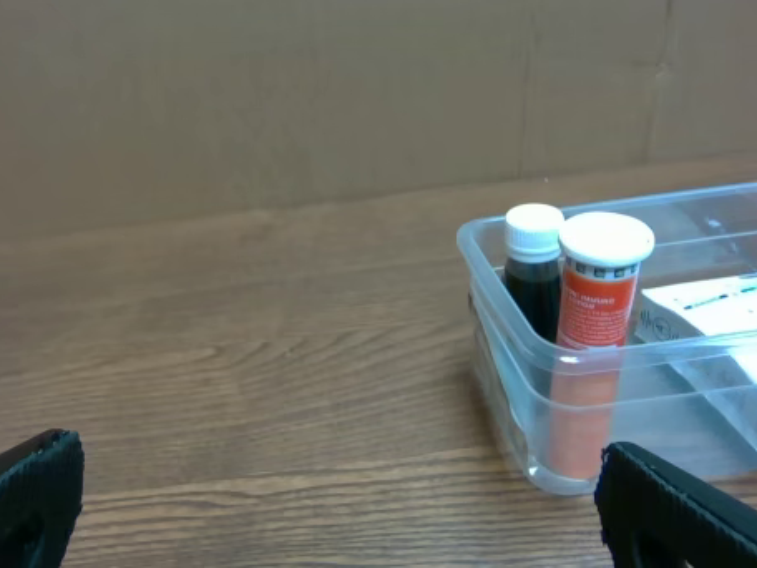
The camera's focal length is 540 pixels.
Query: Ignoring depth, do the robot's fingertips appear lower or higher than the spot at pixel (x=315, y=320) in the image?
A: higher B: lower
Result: B
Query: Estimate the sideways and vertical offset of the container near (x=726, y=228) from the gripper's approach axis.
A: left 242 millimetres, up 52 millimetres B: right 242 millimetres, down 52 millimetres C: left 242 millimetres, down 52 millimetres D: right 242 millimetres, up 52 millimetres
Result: B
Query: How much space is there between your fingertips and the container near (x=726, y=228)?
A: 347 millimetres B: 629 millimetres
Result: A
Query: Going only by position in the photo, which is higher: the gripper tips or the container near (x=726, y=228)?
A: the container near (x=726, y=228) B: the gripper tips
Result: A
